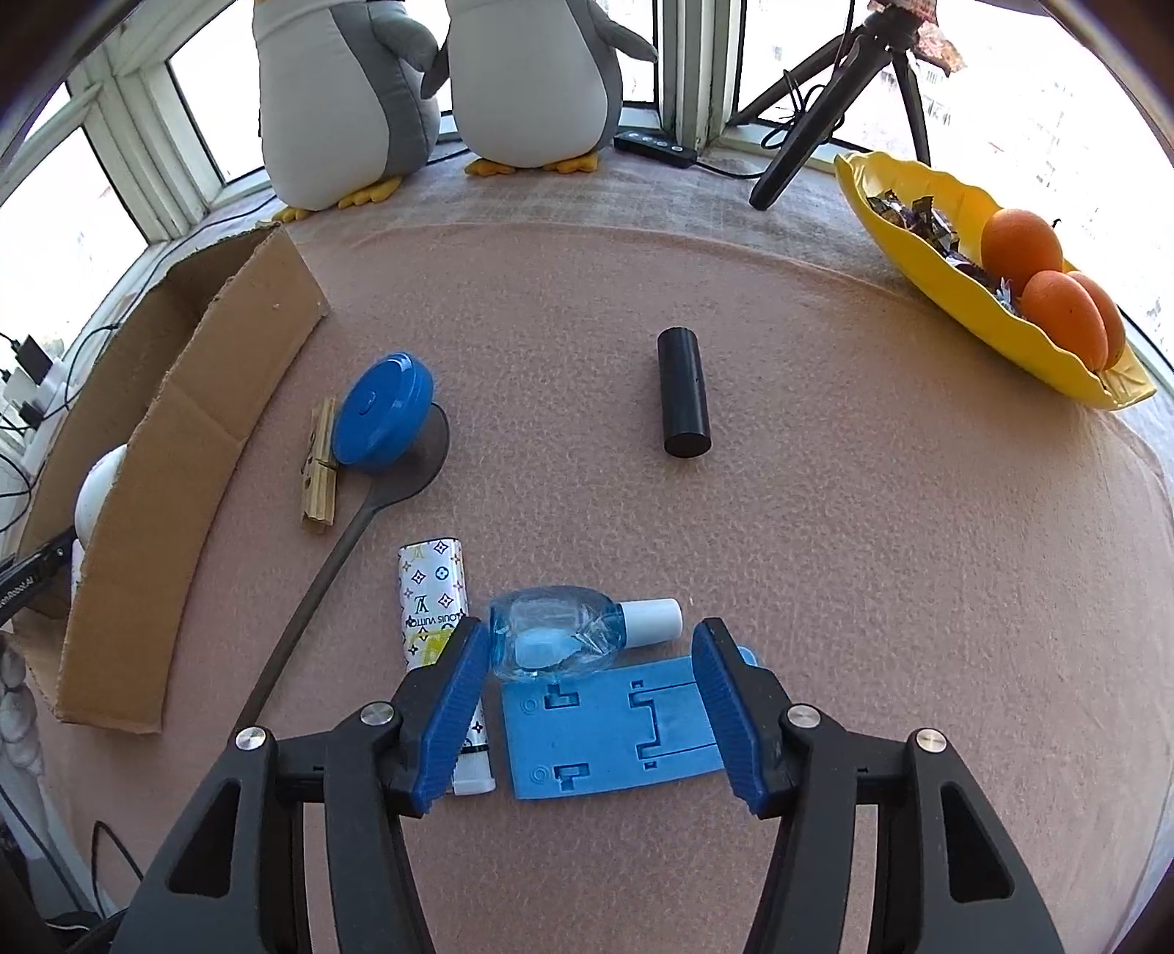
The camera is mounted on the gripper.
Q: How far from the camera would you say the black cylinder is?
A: 15.6 centimetres, roughly.
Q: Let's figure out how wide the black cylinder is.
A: It measures about 1.6 centimetres.
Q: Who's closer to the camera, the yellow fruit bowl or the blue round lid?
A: It's the blue round lid.
